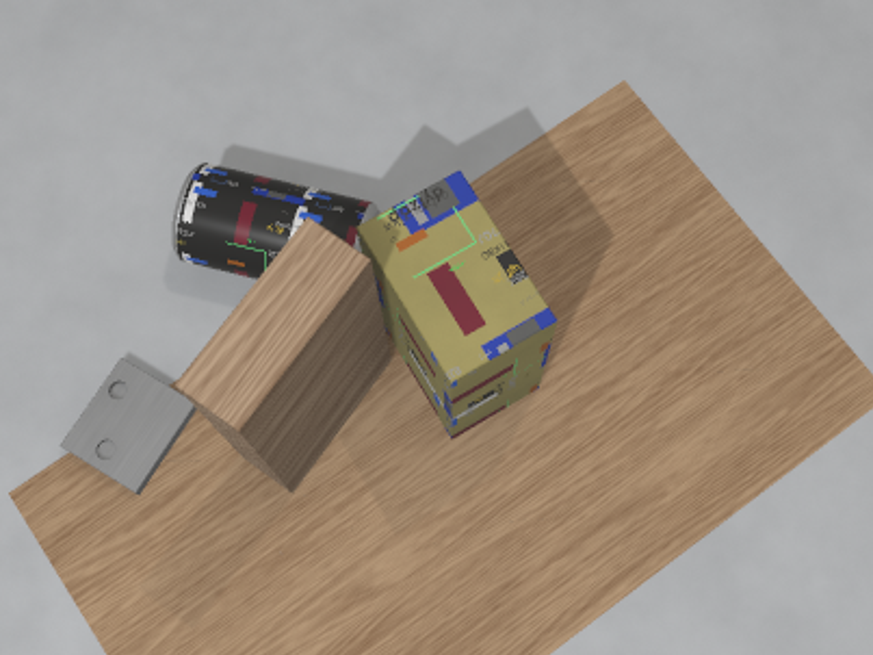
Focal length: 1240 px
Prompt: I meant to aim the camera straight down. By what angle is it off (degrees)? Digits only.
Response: 16

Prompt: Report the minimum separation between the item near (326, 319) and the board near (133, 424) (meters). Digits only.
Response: 0.044

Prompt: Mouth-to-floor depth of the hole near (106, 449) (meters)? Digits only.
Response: 0.004

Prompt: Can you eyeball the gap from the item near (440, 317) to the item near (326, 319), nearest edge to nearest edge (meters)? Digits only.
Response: 0.007

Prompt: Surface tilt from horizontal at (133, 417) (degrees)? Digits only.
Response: 0

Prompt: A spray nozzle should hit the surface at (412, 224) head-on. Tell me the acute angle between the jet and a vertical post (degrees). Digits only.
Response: 0

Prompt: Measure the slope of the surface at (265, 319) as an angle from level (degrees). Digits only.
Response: 0

